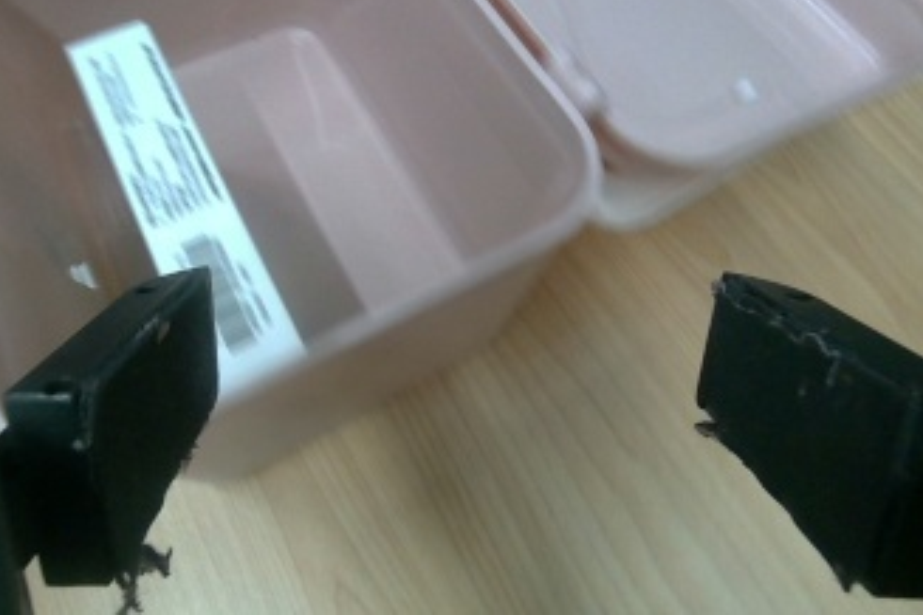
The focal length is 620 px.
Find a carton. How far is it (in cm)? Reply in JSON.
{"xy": [182, 179], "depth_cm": 18.9}
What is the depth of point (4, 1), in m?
0.256
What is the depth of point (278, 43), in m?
0.330
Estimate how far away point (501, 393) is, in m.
0.263
